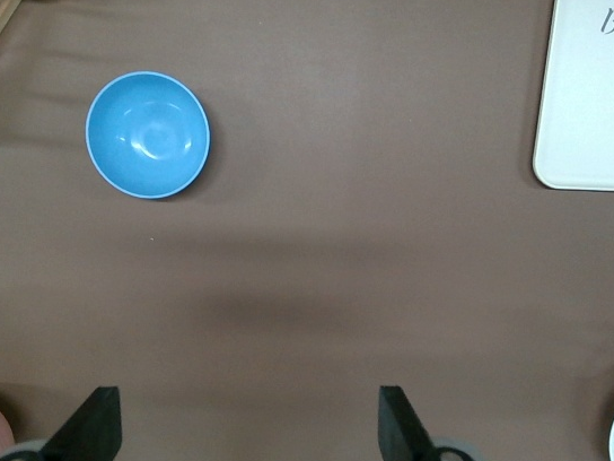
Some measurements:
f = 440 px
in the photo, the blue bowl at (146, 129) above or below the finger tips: Above.
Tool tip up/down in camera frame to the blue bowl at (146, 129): Up.
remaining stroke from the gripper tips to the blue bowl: 35.8 centimetres.
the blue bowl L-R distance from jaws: 14.5 centimetres left.
